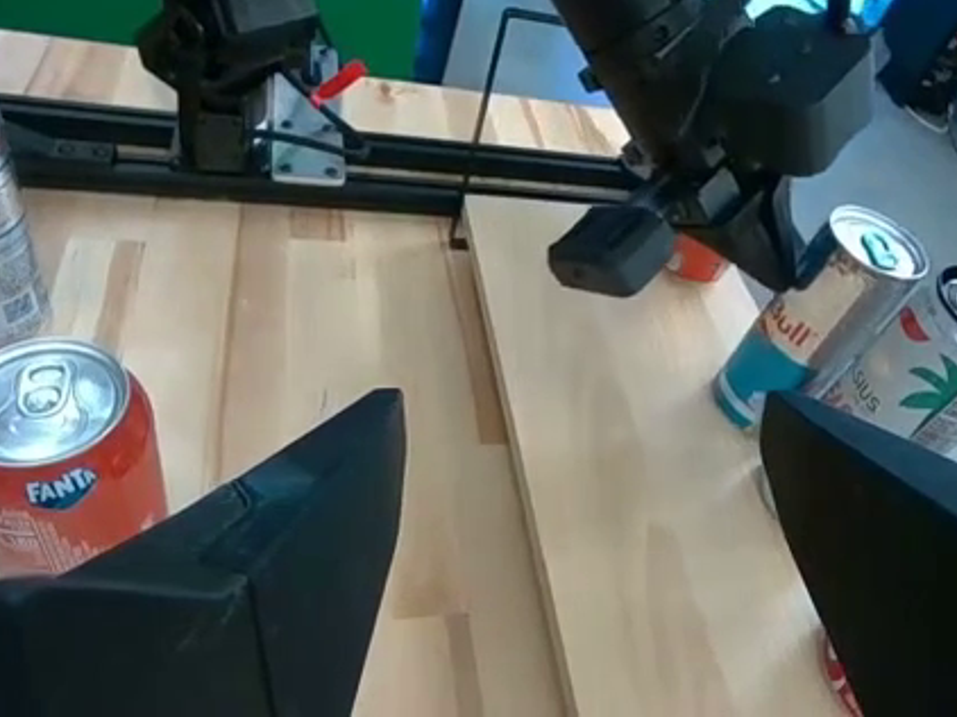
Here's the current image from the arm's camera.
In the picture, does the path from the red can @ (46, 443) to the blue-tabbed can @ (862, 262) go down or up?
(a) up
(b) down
a
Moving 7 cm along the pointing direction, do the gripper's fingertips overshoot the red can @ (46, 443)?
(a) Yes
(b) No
b
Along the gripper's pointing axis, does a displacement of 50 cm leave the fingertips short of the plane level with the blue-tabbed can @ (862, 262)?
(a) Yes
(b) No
b
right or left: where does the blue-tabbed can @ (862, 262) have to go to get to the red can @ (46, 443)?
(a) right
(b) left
b
